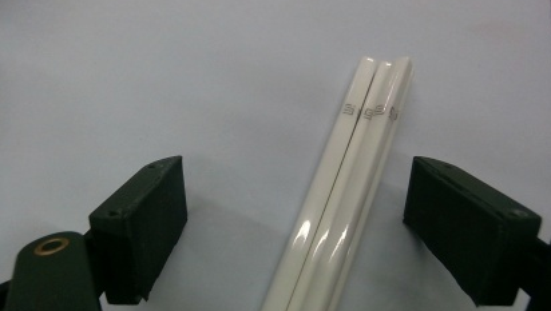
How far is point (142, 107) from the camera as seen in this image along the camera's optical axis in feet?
0.405

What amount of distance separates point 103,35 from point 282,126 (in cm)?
10.5

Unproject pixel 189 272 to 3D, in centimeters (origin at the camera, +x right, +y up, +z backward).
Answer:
(-2.8, -3.8, -9.3)

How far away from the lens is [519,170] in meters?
0.113

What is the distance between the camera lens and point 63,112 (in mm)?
122

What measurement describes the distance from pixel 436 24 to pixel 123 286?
0.578 ft

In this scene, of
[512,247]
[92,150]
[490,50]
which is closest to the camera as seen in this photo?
[512,247]

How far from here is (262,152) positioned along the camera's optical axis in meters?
0.114

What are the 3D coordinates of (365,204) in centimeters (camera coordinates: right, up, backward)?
(3.0, -1.7, -9.7)

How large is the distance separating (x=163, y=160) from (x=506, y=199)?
0.281 ft

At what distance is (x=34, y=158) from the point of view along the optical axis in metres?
0.112

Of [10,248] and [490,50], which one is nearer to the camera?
[10,248]

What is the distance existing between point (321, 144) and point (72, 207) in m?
0.095

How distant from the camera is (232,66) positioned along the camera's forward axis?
13.5cm

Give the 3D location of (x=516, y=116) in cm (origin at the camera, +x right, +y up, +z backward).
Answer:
(10.3, 1.7, -12.5)

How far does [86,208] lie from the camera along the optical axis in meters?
0.103

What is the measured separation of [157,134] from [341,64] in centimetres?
8.8

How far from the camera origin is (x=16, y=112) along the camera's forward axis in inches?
4.79

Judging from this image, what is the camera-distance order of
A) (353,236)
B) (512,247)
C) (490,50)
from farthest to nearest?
(490,50) → (353,236) → (512,247)

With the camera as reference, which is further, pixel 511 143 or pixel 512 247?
pixel 511 143

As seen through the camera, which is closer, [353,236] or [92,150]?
[353,236]

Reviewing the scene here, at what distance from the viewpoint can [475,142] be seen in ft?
0.390

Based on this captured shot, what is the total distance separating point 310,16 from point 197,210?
0.376ft
